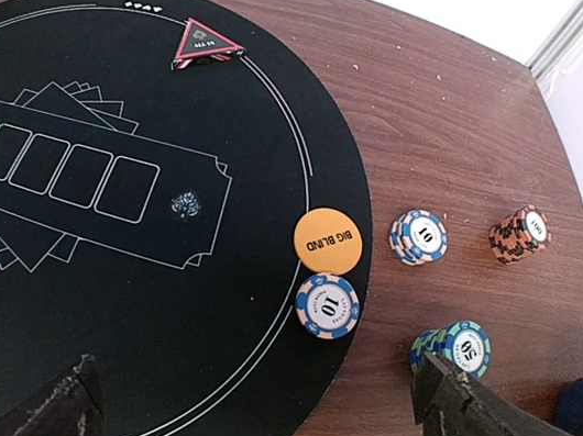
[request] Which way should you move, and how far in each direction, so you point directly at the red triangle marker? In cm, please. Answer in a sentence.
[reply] Pointing the fingers straight at the red triangle marker calls for a shift of 5.0 cm to the left and 7.6 cm up.
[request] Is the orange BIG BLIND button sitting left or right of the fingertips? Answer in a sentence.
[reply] The orange BIG BLIND button is positioned to the gripper's right.
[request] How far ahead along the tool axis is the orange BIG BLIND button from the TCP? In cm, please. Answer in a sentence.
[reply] Along the gripper's pointing direction, the orange BIG BLIND button lies ahead of the fingertips by 14.9 cm.
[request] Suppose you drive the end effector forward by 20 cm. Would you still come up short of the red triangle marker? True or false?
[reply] true
